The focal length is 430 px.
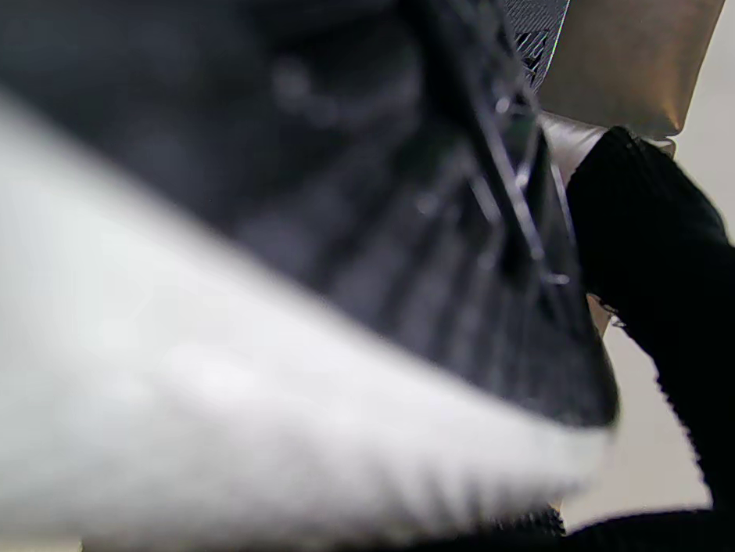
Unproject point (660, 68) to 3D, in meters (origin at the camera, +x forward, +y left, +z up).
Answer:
(0.456, -0.314, 0.223)

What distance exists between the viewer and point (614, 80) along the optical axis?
1.540 ft

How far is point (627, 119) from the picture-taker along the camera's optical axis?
463mm

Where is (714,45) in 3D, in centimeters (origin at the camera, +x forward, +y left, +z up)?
(44.4, -36.4, 24.2)

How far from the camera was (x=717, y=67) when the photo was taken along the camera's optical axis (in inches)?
17.40

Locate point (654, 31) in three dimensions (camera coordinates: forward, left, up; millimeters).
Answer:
(460, -311, 265)

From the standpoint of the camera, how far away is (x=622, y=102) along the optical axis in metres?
0.466

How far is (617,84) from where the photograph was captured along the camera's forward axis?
469 millimetres

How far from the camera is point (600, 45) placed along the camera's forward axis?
476 millimetres

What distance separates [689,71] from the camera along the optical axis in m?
0.448

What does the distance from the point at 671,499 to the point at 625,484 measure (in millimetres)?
42

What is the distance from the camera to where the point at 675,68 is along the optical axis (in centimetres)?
45.2

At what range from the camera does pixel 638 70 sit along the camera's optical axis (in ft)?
1.519

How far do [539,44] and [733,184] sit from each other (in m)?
0.385
